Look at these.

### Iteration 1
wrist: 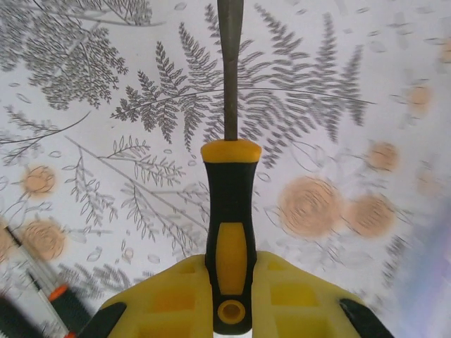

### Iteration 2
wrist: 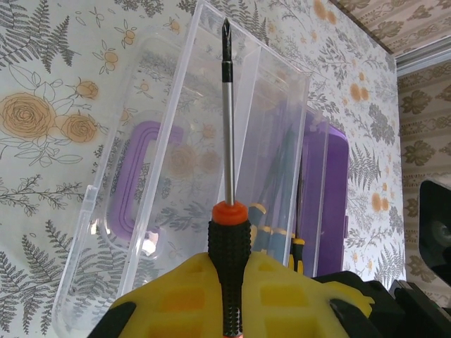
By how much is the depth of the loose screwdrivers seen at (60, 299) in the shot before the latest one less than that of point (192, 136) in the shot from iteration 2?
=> 6.1 inches
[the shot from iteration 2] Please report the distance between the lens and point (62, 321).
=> 9.1 inches
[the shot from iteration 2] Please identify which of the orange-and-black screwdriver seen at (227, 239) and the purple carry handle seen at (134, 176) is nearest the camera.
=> The orange-and-black screwdriver
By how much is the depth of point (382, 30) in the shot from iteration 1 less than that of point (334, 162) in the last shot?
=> 9.6 inches
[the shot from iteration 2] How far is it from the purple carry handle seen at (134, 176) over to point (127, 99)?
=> 3.2 inches
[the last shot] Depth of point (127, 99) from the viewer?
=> 11.3 inches
